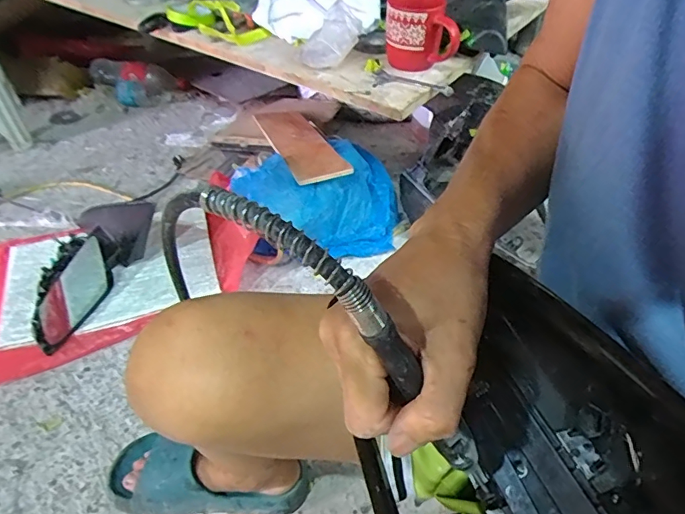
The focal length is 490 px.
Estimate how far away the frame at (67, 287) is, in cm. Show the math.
Edge pixels: (102, 247), (32, 328)
Actual size ≈ 19.8 cm
Size in the image = √((102 − 32)² + (328 − 247)²) = 107 px
Distance from the camera = focal length × actual size ÷ size in the image = 490 × 19.8 ÷ 107 = 90.7 cm
